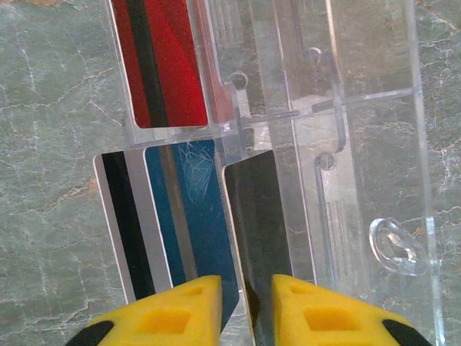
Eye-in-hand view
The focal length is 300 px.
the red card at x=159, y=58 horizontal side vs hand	Left.
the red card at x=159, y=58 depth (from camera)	11 cm.
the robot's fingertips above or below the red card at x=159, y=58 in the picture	Below.
